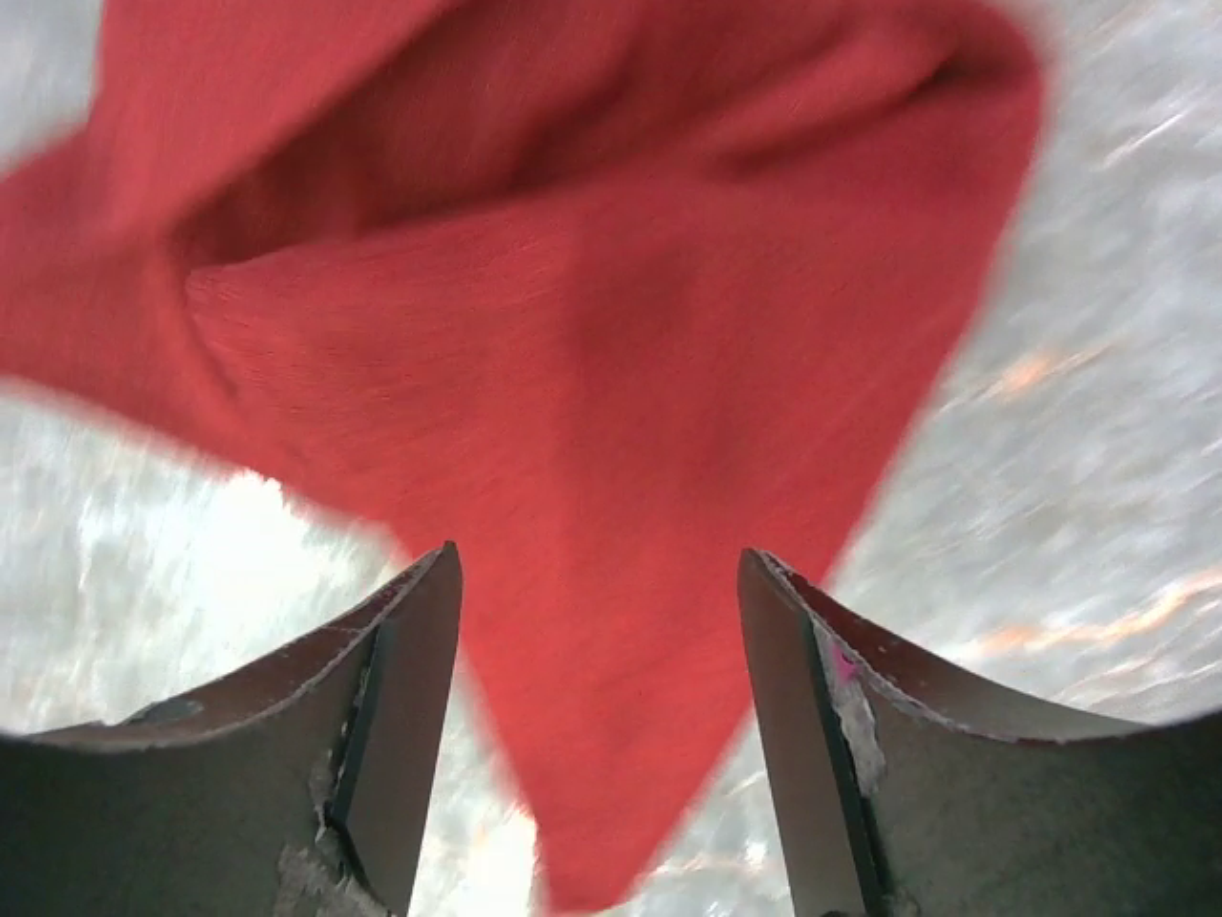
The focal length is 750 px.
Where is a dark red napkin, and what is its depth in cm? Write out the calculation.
Position in the image: (587, 291)
Edge pixels: (101, 75), (862, 510)
Span in pixels = sqrt((862 - 101)**2 + (510 - 75)**2) = 877 px
Physical span ~ 26.4 cm
Depth = focal length * physical span / span in pixels = 750 * 26.4 / 877 = 22.6 cm
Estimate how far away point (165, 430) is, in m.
0.237
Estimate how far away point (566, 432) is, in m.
0.242
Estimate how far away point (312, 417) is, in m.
0.230
